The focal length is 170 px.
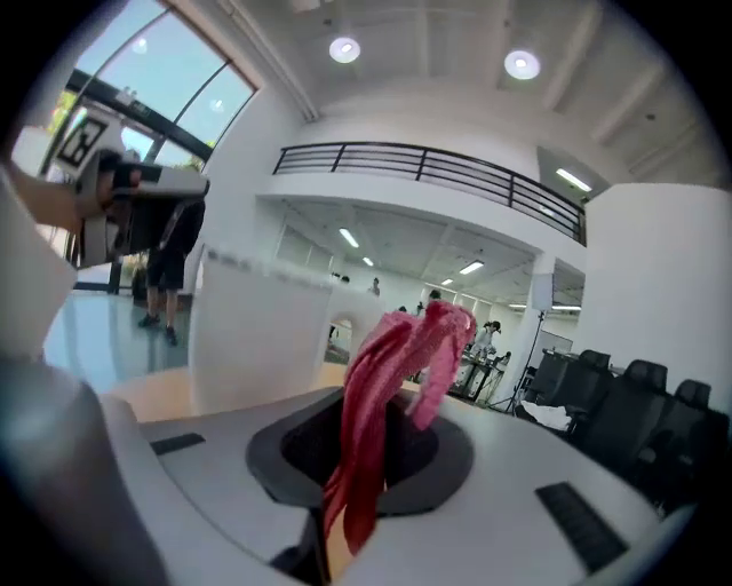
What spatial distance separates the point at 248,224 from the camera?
3.193m

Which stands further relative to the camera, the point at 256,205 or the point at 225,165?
the point at 256,205

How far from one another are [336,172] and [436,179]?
67.79 inches

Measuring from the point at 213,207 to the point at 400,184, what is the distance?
3.327 meters

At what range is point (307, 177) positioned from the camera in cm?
279.0

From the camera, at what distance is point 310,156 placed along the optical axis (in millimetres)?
2897

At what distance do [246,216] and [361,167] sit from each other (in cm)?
256.1

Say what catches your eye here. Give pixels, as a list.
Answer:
- cloth [389, 390]
- kettle [257, 345]

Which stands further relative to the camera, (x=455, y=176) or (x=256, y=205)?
(x=256, y=205)

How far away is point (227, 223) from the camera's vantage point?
2737mm

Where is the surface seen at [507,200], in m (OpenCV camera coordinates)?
(2.324, -1.592, 2.086)

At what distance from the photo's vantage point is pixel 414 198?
2.297m

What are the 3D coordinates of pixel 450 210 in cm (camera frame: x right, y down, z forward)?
(124.5, -128.2, 216.4)

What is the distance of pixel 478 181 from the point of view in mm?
2193

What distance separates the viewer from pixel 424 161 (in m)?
2.361

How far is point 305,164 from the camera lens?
2916 millimetres

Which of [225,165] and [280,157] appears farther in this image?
[280,157]

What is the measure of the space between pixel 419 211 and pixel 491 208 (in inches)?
42.35
